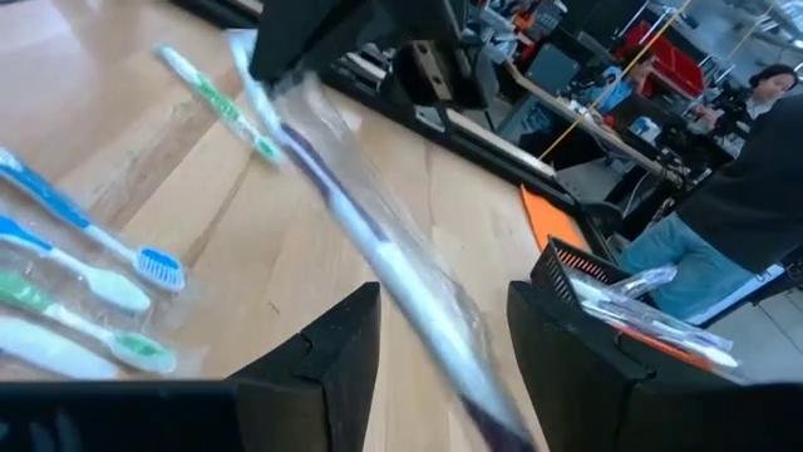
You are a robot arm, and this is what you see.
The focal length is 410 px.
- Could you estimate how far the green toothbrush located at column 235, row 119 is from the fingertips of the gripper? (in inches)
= 13.4
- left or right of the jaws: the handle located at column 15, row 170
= left
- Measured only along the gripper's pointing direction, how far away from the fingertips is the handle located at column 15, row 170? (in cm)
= 12.9
